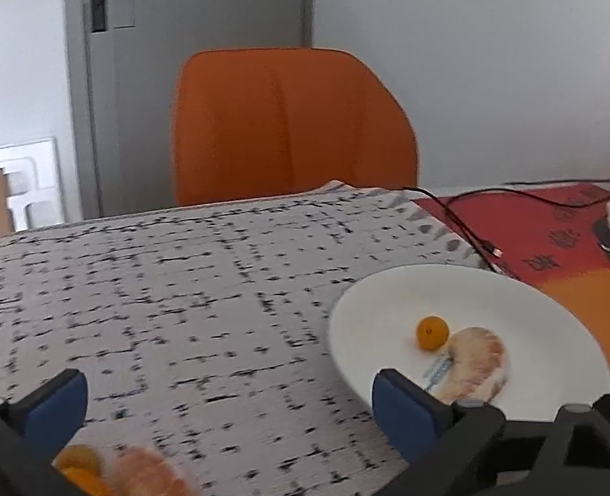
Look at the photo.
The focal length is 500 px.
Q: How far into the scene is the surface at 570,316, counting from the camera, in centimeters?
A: 34.7
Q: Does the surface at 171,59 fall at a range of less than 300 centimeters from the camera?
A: Yep.
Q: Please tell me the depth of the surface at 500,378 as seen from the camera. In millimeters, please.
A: 308
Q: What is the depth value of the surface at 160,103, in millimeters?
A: 1623
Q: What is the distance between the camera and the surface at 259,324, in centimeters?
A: 37.5
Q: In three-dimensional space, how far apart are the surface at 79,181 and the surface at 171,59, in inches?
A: 21.1
